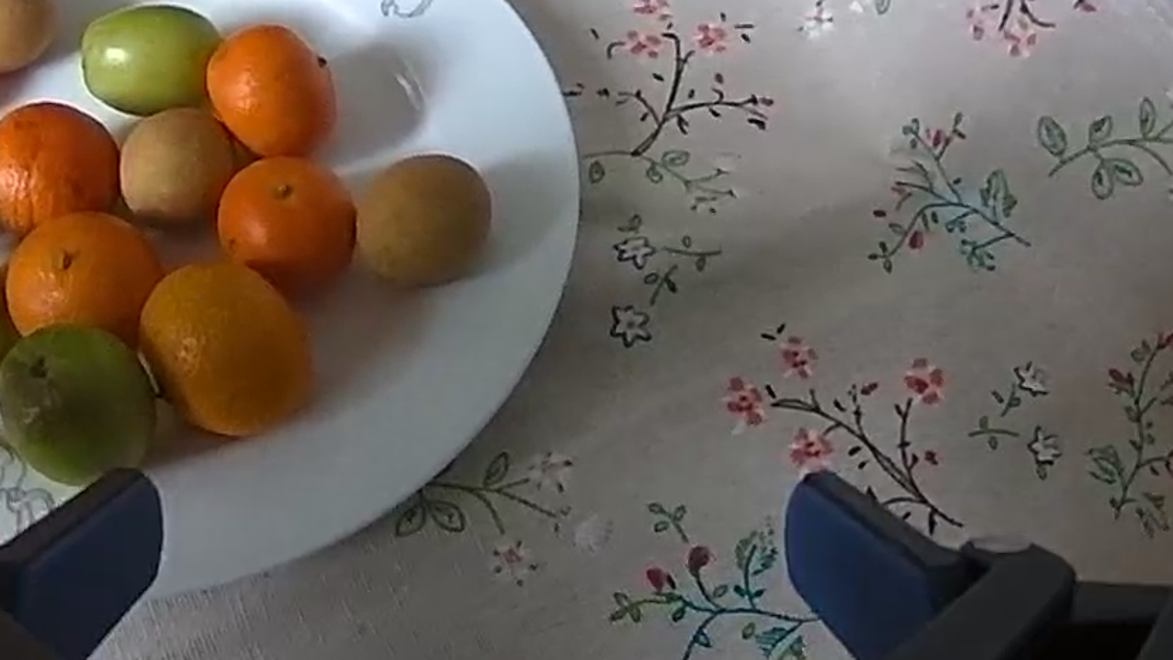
(1) With scissors working up from the picture's bottom, which of the tan fruit at x=427, y=215 or the green fruit at x=75, y=394 do they reach first?
[A] the tan fruit
[B] the green fruit
Solution: [B]
(2) To crop this photo so the tan fruit at x=427, y=215 stays in but the green fruit at x=75, y=394 is cut off, which side should I trim from, left or right?
[A] left
[B] right
Solution: [A]
(3) A tray lid slides in from the camera's right side. Which is hidden first: the green fruit at x=75, y=394 or the tan fruit at x=427, y=215?
[A] the green fruit
[B] the tan fruit
Solution: [B]
